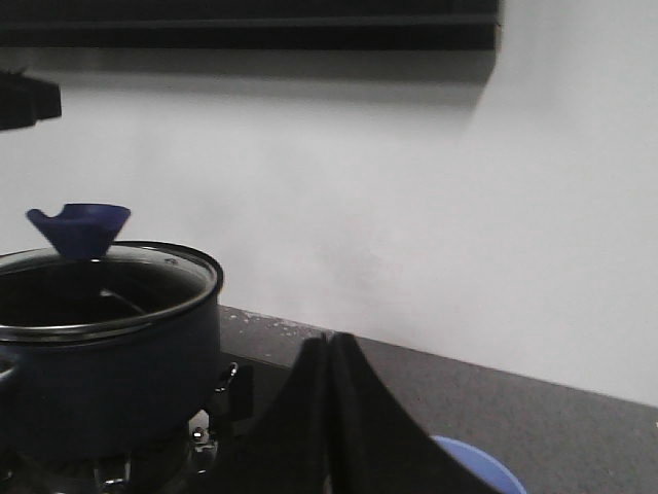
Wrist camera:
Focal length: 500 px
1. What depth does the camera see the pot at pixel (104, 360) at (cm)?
28.3 centimetres
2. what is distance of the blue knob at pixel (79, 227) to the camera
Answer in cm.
31.6 centimetres
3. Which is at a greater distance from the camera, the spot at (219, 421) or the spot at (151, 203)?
the spot at (151, 203)
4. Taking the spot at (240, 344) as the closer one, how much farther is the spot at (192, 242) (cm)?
8.4 centimetres
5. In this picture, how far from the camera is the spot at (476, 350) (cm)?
54.8 centimetres
